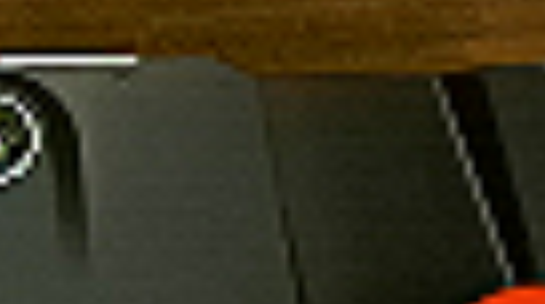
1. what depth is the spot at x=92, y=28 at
82.1 cm
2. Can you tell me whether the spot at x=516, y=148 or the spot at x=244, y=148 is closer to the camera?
The spot at x=244, y=148
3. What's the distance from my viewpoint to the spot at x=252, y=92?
50.7 cm
